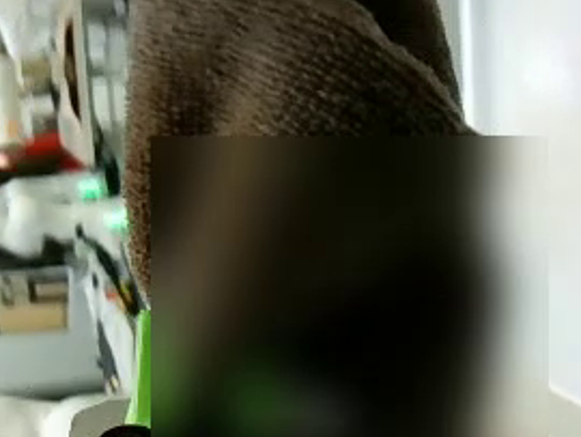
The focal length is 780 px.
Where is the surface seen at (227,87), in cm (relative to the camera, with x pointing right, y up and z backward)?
(-1.1, 2.3, -13.8)

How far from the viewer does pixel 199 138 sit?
0.13m

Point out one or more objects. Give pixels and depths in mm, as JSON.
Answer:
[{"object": "cloth", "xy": [280, 48], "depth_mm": 134}]

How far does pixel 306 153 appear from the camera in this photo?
0.416 ft

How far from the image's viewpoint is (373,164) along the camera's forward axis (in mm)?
125

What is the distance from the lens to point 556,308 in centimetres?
38.4

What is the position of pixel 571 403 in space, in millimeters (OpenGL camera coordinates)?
(143, -95, -375)

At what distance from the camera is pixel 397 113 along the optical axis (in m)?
0.13

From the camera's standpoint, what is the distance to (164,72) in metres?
0.15

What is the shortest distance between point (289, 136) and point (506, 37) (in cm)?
29.9

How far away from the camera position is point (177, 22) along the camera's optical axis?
0.14 metres

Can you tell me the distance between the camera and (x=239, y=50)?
13.7 cm
